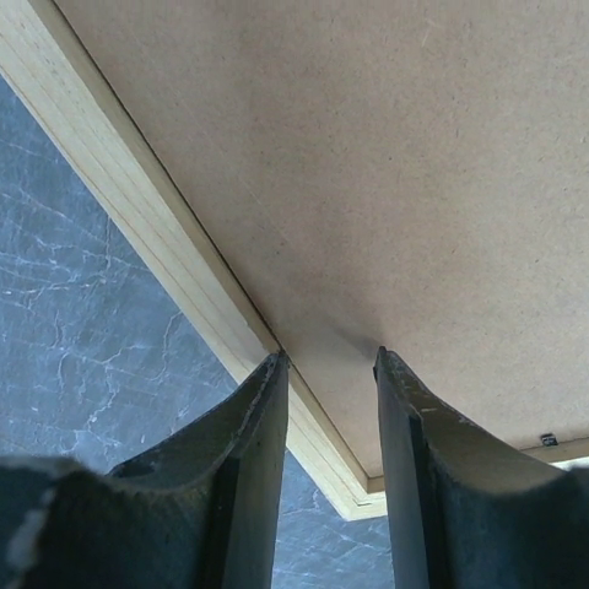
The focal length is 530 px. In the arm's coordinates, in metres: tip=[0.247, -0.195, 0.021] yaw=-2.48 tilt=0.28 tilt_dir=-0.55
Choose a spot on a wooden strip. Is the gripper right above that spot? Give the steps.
Wooden strip: pixel (22, 33)
Spot straight below the gripper: (335, 345)
Error right in the picture ≈ -0.060 m
Error up in the picture ≈ 0.084 m
Picture right, in the arm's axes = (cos(yaw), sin(yaw)) = (cos(-2.48), sin(-2.48)) = (-0.789, -0.614)
Picture up, in the arm's axes = (-sin(yaw), cos(yaw)) = (0.614, -0.789)
Move = error right × picture right + error up × picture up = -0.060 × (-0.789, -0.614) + 0.084 × (0.614, -0.789) = (0.099, -0.029) m
Goal = tip + move = (0.247, -0.195) + (0.099, -0.029) = (0.346, -0.224) m
Length of the move = √(0.099² + (-0.029)²) = 0.103 m
Lined up (within 0.02 m)? 0.103 ≥ 0.02, so no
